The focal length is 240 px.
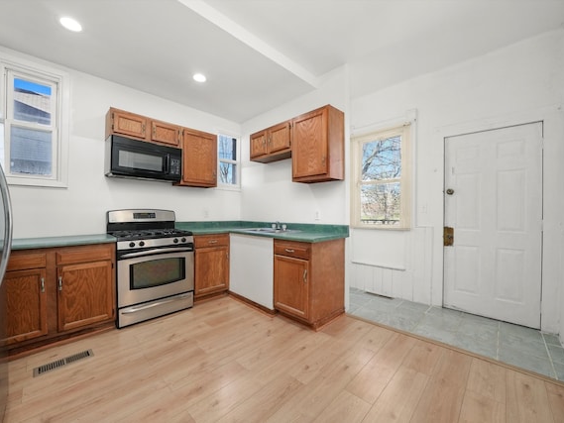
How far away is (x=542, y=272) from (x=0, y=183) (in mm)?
4249

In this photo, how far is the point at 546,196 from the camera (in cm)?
236

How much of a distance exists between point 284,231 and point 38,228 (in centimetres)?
271

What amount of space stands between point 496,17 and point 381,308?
313cm

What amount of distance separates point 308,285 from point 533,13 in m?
3.18

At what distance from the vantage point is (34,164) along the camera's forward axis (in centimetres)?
259

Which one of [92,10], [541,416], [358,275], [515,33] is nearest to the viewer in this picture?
[541,416]

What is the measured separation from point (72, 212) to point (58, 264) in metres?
0.82

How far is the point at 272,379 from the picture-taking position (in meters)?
1.75

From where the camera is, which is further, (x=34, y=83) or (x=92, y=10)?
(x=34, y=83)

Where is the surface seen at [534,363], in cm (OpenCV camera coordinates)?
(200, 120, 190)

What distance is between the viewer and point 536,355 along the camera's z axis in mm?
2004

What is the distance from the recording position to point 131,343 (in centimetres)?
224

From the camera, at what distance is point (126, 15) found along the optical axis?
6.69 ft

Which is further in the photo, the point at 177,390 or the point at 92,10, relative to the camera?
the point at 92,10

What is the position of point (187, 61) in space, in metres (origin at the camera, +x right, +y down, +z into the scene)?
(-1.04, -1.65, 2.67)

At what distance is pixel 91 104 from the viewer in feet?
9.56

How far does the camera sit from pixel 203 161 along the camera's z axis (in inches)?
139

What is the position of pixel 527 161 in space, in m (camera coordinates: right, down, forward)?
(2.53, -0.51, 2.47)

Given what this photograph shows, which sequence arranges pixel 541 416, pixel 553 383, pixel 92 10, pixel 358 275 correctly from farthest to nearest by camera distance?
pixel 358 275
pixel 92 10
pixel 553 383
pixel 541 416

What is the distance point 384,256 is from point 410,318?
0.93 meters

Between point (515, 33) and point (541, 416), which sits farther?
point (515, 33)

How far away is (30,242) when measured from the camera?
218 centimetres
